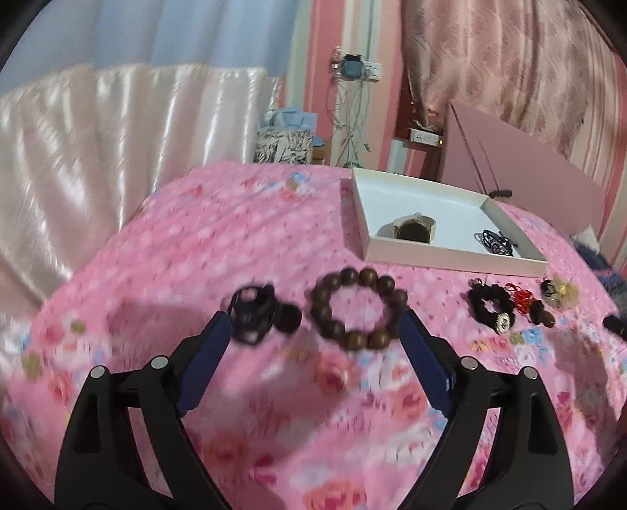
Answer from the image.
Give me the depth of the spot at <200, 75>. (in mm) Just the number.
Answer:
351
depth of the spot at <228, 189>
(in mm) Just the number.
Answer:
375
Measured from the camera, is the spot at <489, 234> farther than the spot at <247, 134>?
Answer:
Nope.
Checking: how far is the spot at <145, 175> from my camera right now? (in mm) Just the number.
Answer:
334
